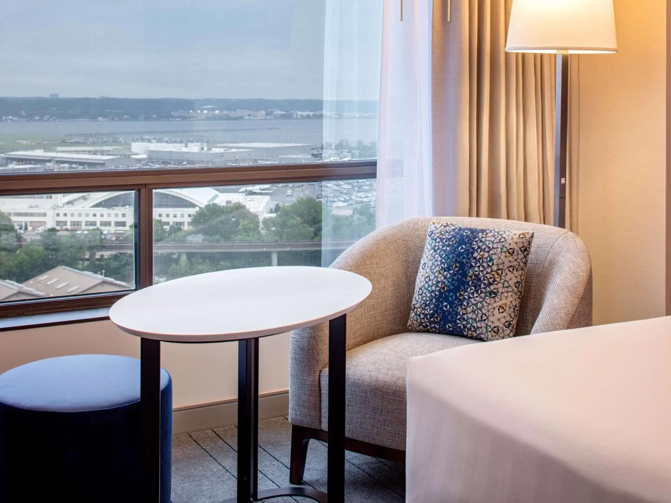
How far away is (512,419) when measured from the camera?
1.48 m

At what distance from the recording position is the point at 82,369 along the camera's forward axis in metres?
2.30

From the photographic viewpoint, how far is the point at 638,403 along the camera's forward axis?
1.46 metres

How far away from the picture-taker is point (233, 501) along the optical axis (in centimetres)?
233

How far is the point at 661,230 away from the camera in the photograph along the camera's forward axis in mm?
3187

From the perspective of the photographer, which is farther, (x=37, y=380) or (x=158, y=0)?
(x=158, y=0)

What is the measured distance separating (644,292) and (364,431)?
1.64m

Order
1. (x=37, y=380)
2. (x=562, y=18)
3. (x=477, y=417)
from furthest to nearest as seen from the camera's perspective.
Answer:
(x=562, y=18), (x=37, y=380), (x=477, y=417)

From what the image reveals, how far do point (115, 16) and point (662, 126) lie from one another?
2.29m

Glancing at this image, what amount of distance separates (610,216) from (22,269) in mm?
2592

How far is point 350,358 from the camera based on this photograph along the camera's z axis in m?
2.48

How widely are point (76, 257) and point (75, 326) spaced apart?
30cm

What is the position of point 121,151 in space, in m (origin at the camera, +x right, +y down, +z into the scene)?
(-0.86, -0.41, 2.97)

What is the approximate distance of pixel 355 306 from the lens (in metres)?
1.98

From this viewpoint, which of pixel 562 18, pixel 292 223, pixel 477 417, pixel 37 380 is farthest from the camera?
pixel 292 223

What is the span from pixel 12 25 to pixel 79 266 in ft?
3.09

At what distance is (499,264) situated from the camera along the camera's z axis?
2.60 m

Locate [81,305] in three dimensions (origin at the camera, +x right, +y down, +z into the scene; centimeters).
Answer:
(-102, 22, 294)

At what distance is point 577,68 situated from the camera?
3549mm

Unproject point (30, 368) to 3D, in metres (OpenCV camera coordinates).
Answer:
(-0.96, 0.37, 2.31)

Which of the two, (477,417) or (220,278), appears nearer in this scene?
(477,417)

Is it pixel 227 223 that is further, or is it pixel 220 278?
pixel 227 223

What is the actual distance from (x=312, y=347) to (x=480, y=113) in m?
1.46
